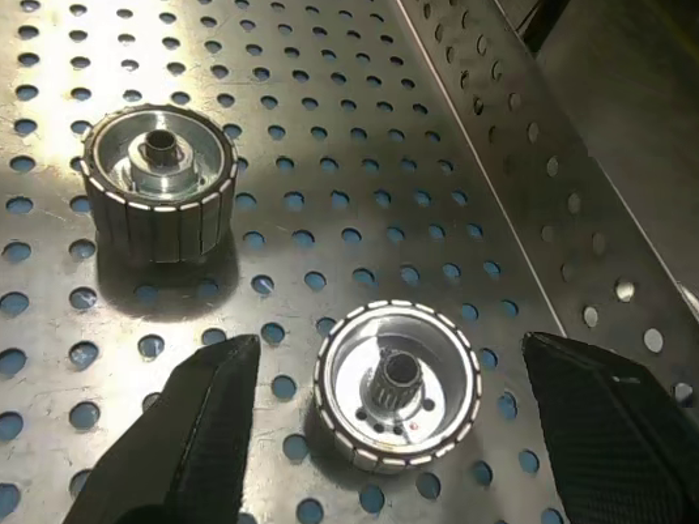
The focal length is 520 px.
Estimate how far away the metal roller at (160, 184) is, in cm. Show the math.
Physical span: about 4.0 cm
Edges: (160, 106), (160, 262)
Span in the image = 262 - 106 = 156 px
Distance = focal length * physical span / span in the image = 520 * 4.0 / 156 = 13.3 cm
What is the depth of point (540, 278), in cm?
16.9
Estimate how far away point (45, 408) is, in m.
0.11
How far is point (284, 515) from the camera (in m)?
0.11
